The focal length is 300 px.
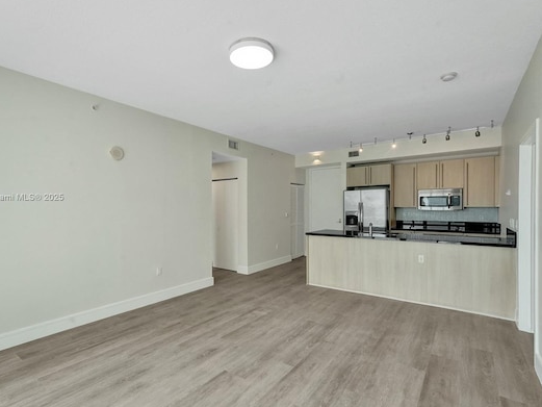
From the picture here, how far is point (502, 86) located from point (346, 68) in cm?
190

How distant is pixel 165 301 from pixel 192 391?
7.60 ft

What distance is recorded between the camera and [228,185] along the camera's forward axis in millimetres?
6396

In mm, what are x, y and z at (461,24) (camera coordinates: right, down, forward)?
(1399, -1319, 2197)

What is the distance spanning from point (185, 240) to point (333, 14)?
12.4 ft

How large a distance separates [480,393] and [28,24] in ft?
14.3

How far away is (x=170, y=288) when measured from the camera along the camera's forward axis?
177 inches

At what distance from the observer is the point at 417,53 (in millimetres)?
2610

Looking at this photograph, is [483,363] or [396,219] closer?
[483,363]

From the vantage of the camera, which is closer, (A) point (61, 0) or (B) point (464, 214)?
(A) point (61, 0)

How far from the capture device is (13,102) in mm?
2901

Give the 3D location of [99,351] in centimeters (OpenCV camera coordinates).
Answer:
(-167, 143, 286)

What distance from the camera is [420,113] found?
430 cm

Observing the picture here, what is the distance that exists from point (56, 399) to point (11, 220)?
1.80 meters

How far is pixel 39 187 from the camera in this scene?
3100 millimetres

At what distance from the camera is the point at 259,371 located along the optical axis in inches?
100

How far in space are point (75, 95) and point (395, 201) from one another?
5956 mm

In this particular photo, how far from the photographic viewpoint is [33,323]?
3068 millimetres

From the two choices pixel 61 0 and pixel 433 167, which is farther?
pixel 433 167

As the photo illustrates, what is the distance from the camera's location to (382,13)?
2058 millimetres

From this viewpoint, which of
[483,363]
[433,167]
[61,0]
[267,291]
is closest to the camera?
[61,0]

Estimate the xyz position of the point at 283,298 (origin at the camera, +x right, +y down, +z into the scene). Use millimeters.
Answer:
(184, 1437, 4552)

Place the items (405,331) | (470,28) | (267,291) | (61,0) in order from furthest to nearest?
(267,291) → (405,331) → (470,28) → (61,0)
